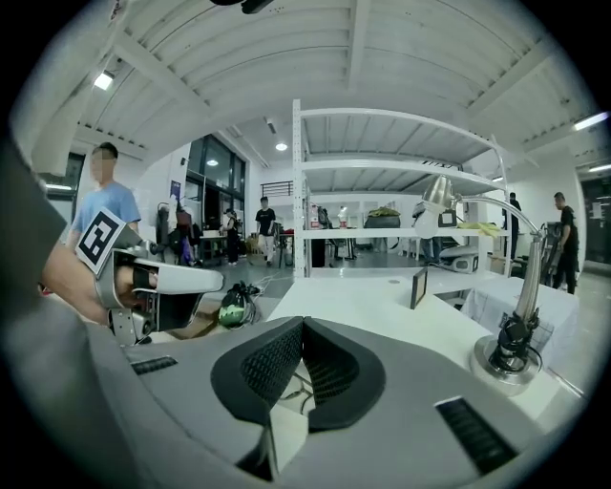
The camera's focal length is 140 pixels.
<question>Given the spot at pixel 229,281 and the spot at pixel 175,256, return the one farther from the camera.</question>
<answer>The farther one is the spot at pixel 175,256.</answer>
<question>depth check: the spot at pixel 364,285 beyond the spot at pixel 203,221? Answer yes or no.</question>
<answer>No.</answer>
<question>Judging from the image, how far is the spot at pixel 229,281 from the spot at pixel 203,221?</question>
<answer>They're about 2.77m apart.</answer>
